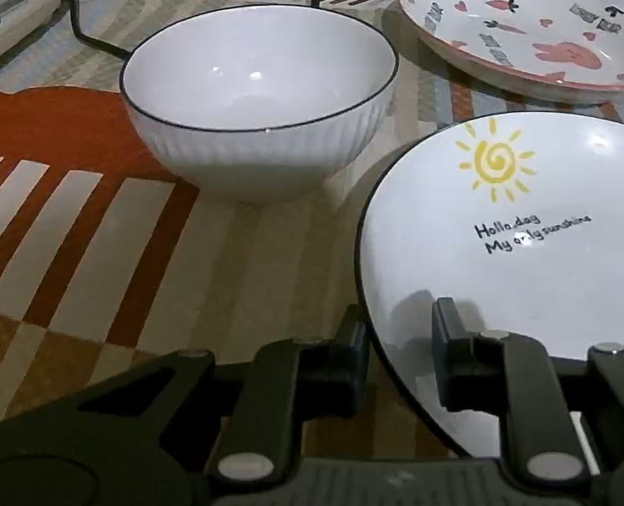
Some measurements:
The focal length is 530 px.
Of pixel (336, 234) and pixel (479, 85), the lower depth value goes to pixel (336, 234).
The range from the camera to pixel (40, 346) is 0.18 m.
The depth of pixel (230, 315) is 0.20 m.
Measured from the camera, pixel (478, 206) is 0.20 m away.
